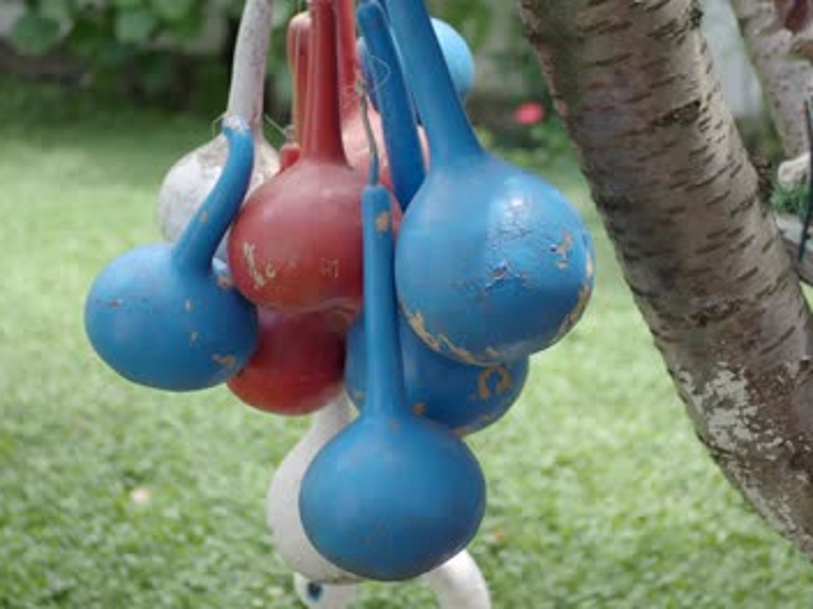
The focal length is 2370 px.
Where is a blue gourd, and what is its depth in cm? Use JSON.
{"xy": [389, 453], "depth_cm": 166.0}
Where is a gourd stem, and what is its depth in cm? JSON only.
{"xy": [379, 307], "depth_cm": 166.5}
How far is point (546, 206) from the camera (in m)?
1.604
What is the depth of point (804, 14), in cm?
190.6
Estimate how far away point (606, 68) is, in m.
1.705
